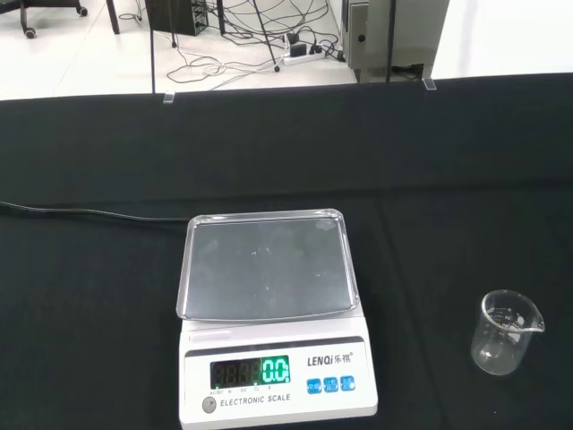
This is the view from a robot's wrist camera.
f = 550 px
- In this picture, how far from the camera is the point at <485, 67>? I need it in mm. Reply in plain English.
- The camera sees the point at <485, 67> at a depth of 1944 mm.
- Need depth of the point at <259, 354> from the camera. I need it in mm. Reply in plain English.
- The estimated depth of the point at <259, 354> from the camera is 537 mm.
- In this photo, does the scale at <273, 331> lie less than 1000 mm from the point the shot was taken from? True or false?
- True.
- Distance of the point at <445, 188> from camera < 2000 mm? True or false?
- True.
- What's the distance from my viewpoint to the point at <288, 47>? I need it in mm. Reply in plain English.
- The point at <288, 47> appears at a camera distance of 2651 mm.
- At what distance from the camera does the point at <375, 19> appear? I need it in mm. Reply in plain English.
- The point at <375, 19> is at a depth of 2021 mm.
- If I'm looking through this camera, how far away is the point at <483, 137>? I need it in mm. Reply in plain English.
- The picture puts the point at <483, 137> at a depth of 906 mm.
